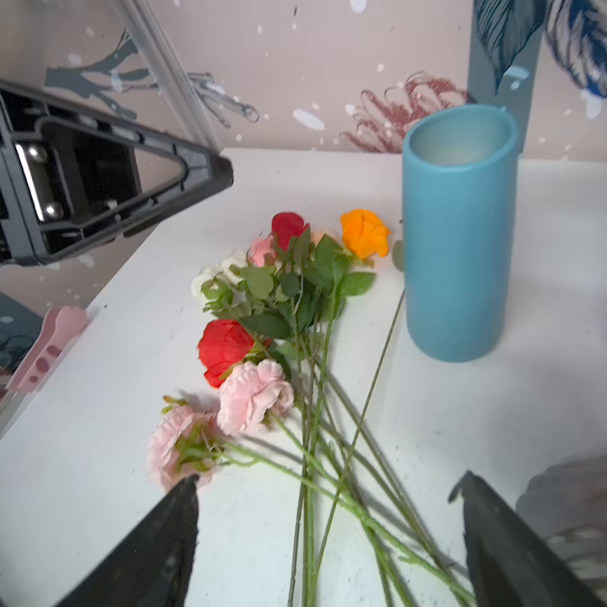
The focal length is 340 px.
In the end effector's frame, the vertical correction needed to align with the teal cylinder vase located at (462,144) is 69 mm up.
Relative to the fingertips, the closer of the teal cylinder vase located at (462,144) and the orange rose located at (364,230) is the teal cylinder vase.
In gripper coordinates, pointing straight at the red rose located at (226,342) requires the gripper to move down.
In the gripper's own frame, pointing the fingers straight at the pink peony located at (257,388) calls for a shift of 72 mm left and 144 mm down.
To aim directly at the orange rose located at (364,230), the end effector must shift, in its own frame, down.
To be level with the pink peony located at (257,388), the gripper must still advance 208 mm.
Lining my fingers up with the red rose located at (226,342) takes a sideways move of 116 mm left.
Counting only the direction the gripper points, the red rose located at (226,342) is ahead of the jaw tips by 267 mm.
